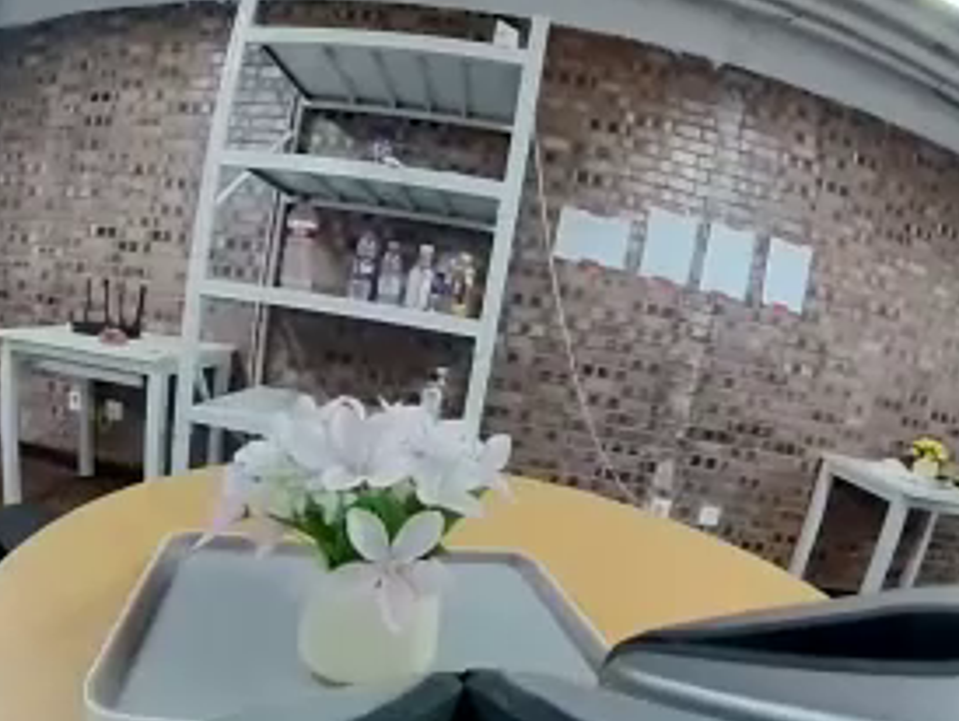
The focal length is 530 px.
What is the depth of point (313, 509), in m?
0.320
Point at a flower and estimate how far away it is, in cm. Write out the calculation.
Position in the image: (400, 575)
Opposite edges: (395, 533), (395, 631)
Apparent size = 631 - 533 = 98 px
Physical size ~ 5.9 cm
Distance = focal length * physical size / apparent size = 530 * 5.9 / 98 = 31.9 cm
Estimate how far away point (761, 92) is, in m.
1.992
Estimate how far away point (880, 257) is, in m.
2.111
